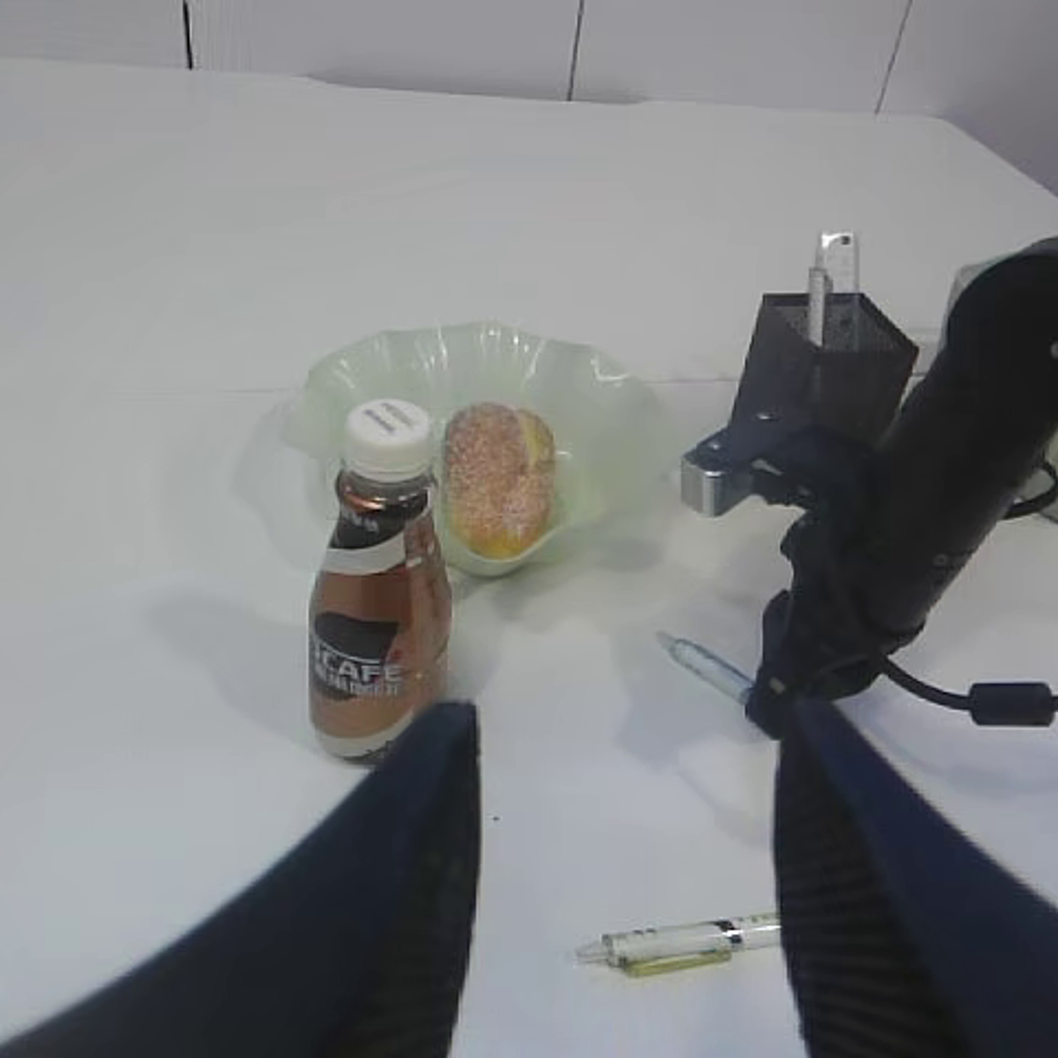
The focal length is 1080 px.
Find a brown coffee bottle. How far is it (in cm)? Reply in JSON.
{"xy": [375, 598], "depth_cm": 41.7}
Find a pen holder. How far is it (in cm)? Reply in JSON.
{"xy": [832, 358], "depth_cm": 61.2}
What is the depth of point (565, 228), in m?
0.959
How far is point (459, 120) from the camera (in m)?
1.133
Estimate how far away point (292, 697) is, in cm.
49.8
